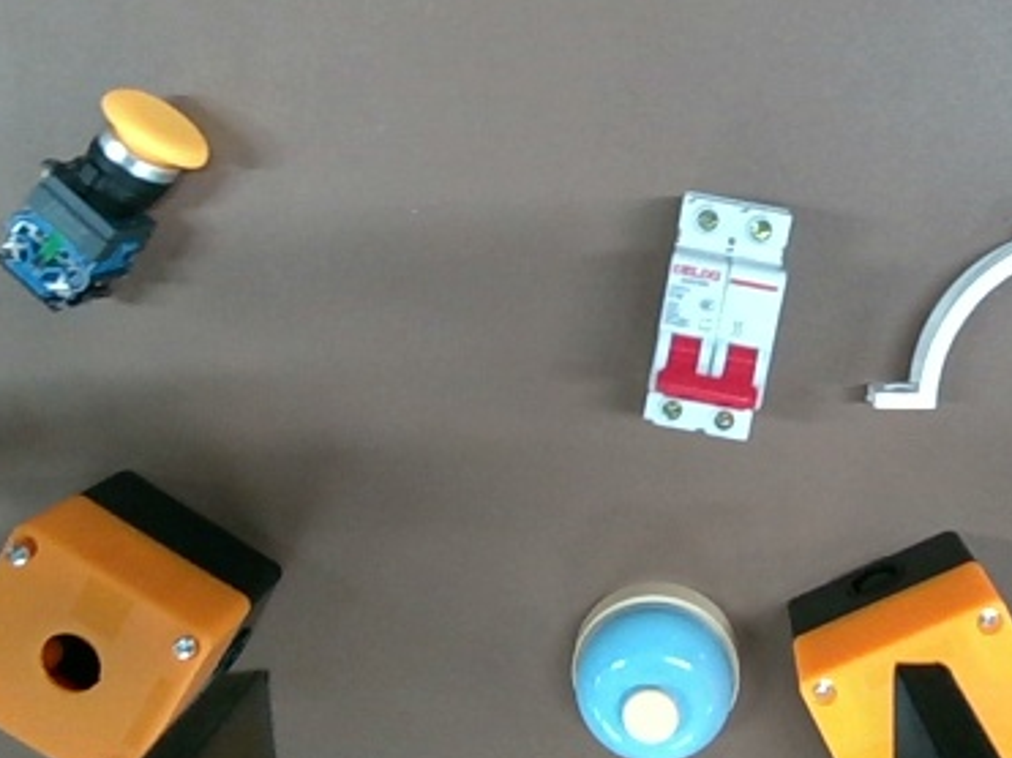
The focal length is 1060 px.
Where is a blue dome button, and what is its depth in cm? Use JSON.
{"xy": [653, 674], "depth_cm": 37.1}
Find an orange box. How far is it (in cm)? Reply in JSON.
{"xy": [866, 723], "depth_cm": 34.4}
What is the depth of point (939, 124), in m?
0.38
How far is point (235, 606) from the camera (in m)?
0.38
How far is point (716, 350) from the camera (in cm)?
32.7
